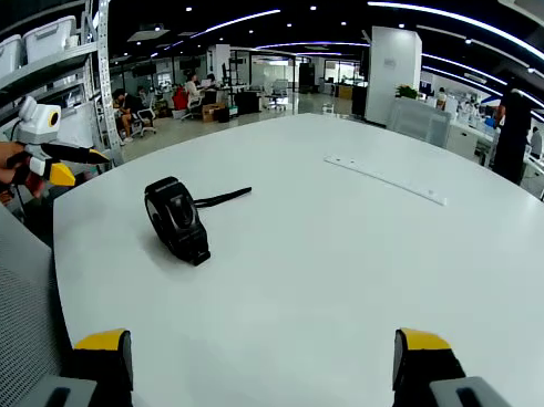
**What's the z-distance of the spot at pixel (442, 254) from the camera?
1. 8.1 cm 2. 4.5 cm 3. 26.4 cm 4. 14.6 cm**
3

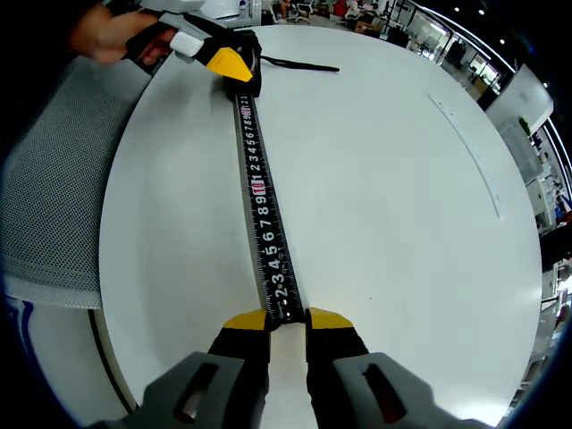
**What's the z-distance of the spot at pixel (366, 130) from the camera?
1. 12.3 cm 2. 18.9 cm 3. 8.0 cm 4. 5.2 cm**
2

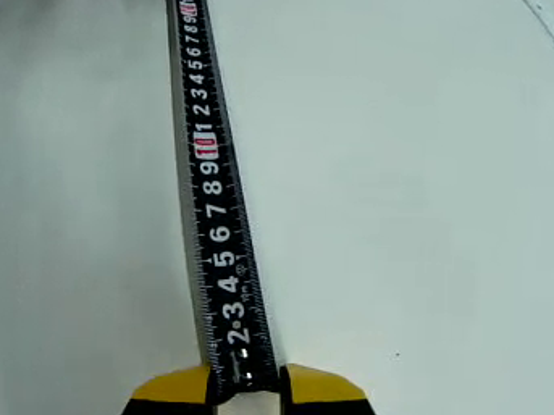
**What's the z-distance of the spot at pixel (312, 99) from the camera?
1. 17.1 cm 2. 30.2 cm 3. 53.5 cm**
1

